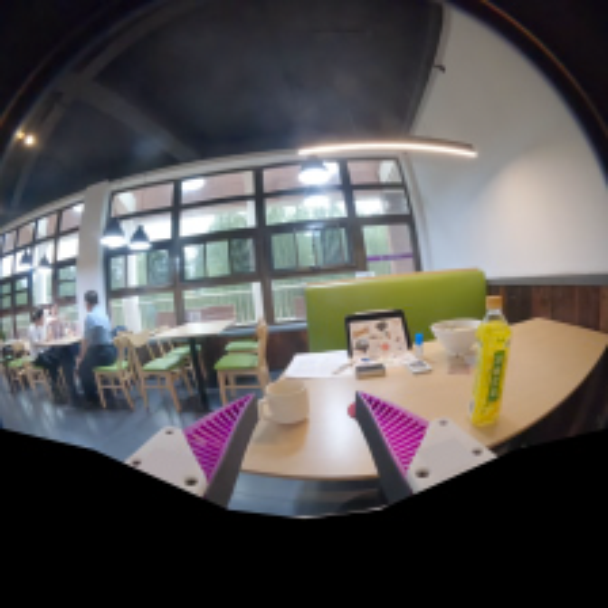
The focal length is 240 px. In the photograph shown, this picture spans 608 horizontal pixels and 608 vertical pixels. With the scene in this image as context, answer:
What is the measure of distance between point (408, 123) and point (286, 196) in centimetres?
208.2

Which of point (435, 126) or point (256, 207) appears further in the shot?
point (256, 207)

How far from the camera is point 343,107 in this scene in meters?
2.101

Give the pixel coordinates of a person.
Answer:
(99, 332)

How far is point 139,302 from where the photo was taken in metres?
3.112

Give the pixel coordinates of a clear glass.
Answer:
[454, 343]

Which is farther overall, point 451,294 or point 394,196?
point 394,196

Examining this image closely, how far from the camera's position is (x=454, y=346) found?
629mm

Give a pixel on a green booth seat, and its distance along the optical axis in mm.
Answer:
[389, 294], 1463 mm

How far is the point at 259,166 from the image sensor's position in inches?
123.44

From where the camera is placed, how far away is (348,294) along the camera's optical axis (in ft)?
4.898

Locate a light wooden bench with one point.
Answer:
[544, 367]

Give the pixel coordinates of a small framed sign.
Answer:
(378,332)

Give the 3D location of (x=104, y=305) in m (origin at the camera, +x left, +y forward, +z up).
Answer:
(3.275, 2.789, -0.044)

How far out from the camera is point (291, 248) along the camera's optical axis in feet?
10.789

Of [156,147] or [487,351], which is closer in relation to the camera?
[487,351]

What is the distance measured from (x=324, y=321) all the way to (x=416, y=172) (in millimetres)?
2678

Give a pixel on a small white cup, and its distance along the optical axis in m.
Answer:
[283, 403], 0.418 m

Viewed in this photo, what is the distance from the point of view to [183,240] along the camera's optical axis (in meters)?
3.139

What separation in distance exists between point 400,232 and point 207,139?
10.006 feet

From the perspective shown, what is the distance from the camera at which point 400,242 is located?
318.1 cm

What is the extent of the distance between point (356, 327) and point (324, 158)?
311.3 cm

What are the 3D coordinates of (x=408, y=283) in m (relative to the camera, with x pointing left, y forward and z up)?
(-0.671, 1.444, 0.124)
